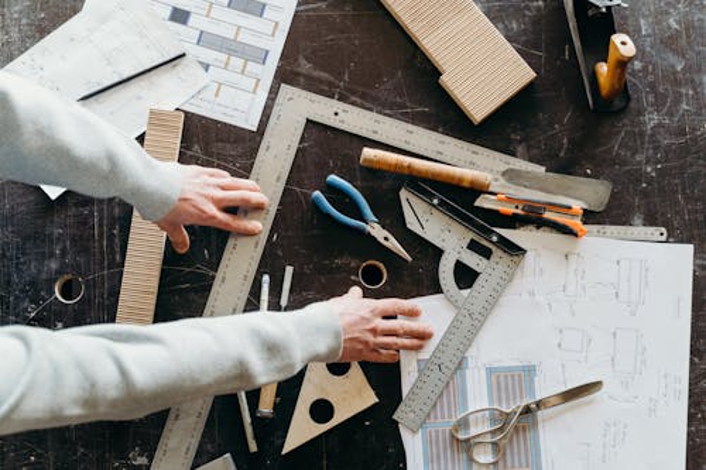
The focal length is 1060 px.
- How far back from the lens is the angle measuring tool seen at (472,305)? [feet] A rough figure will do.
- 5 feet
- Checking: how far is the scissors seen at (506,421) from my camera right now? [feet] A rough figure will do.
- 5 feet
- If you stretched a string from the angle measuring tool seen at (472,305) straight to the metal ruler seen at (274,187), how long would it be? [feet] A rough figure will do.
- 1 foot
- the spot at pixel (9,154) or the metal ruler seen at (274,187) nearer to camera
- the spot at pixel (9,154)
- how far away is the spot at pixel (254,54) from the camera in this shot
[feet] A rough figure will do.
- 5 feet
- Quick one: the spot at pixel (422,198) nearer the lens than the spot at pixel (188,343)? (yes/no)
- no
